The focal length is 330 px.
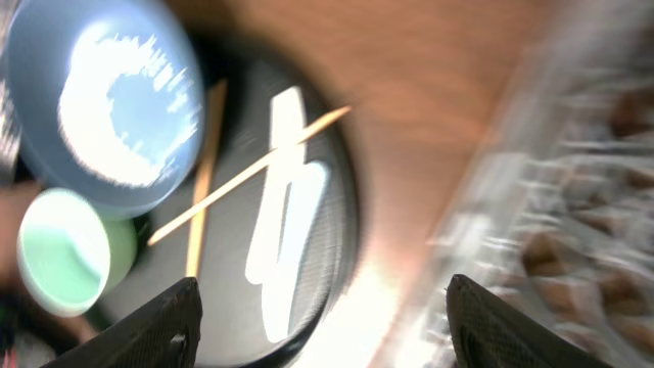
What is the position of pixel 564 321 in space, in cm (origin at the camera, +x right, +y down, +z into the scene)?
(17.9, 10.4, 24.5)

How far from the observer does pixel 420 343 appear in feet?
0.920

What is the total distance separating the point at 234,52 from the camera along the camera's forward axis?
0.305 metres

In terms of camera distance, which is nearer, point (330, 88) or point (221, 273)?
point (330, 88)

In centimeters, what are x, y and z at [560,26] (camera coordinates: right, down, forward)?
(16.6, -11.0, 23.0)

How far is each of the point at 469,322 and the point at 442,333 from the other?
217 millimetres

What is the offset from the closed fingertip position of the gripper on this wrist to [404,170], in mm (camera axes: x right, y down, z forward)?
(66, -45, 177)

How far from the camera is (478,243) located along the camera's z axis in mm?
245

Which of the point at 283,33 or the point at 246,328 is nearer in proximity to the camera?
the point at 283,33

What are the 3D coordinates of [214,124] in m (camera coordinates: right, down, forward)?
(-0.106, -0.056, 0.318)

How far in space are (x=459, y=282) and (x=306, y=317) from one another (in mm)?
244

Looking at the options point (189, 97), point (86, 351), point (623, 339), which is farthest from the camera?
point (189, 97)

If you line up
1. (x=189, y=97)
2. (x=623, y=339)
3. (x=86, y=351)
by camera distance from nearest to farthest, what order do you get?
1. (x=86, y=351)
2. (x=623, y=339)
3. (x=189, y=97)

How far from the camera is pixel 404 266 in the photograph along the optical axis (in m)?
0.280

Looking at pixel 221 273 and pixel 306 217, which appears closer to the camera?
pixel 306 217

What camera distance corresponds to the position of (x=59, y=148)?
334mm

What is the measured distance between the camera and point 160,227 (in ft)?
1.144

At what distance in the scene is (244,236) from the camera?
1.048ft

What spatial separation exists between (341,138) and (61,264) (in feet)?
1.123

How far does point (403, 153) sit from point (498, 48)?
103mm

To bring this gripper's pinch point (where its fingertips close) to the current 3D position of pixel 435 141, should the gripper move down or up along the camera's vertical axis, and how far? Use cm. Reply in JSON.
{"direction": "up", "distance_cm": 6.7}

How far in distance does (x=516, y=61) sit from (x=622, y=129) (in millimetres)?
81

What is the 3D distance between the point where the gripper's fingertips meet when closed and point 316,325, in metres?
0.232

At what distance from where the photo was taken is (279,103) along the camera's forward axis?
0.292 metres

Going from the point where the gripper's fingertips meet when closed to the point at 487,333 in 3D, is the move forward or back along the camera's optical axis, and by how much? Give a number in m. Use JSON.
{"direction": "back", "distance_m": 0.020}

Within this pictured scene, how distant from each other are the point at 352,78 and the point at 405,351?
0.779ft

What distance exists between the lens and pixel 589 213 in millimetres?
226
